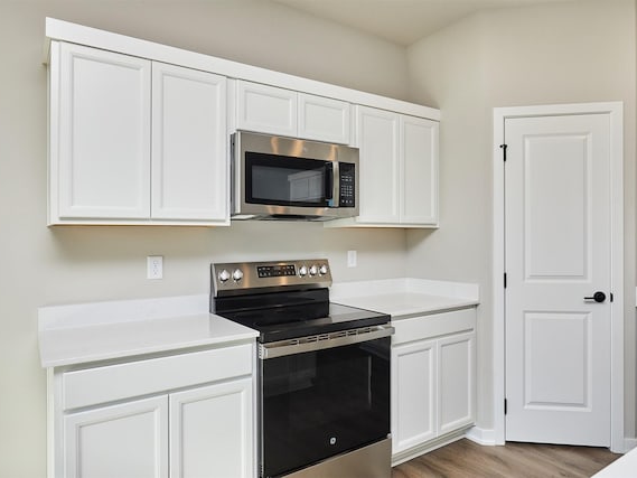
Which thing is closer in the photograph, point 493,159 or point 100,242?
point 100,242

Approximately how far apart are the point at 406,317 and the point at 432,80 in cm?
176

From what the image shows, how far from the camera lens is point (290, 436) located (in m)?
2.11

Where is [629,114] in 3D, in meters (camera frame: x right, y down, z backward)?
(1.89, -0.76, -2.76)

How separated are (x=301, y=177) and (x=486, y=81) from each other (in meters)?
1.42

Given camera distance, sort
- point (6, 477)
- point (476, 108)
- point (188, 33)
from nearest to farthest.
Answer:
point (6, 477) → point (188, 33) → point (476, 108)

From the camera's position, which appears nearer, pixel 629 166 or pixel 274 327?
pixel 274 327

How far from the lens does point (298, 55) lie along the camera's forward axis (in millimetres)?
2935

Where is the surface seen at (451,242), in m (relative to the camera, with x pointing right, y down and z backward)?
(0.91, 0.02, -3.13)

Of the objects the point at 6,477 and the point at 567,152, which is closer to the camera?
the point at 6,477

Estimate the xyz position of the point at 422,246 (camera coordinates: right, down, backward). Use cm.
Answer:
(76, 6, -334)

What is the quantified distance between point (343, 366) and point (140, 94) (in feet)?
5.24

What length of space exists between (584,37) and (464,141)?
3.05ft

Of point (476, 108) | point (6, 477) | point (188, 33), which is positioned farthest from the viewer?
point (476, 108)

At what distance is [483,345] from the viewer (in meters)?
2.94

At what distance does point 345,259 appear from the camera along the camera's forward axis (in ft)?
10.3

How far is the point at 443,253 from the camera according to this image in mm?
3182

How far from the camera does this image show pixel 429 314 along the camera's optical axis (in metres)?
2.72

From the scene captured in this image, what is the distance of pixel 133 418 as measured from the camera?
1.77m

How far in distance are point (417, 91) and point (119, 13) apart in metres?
2.06

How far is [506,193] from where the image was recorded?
2905 millimetres

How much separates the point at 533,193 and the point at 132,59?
2.39 m

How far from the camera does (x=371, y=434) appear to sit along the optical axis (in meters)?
2.41
